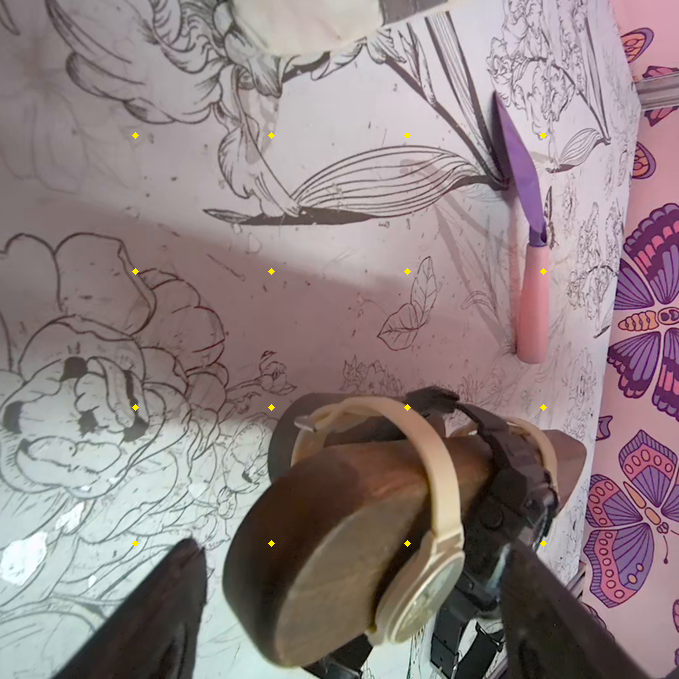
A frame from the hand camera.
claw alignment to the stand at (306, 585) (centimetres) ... left 1.1, then down 0.2
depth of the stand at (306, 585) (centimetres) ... 9.3
